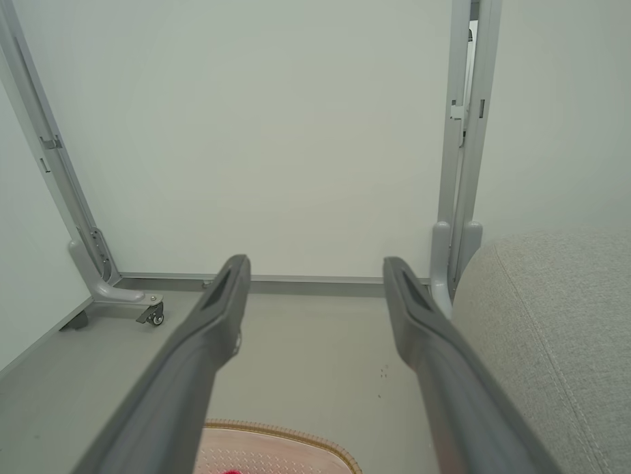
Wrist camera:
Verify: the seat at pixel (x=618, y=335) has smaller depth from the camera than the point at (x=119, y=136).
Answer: Yes
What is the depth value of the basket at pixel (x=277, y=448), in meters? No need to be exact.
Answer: Roughly 0.46 m from the viewpoint.
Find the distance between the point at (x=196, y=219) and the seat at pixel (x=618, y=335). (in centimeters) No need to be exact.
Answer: I'd say 85 cm.
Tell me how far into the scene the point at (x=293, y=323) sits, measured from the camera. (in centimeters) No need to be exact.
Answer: That's 86 cm.
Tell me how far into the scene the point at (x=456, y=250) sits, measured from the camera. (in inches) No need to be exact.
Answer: I'd say 32 in.
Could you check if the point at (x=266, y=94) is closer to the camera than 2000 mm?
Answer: Yes
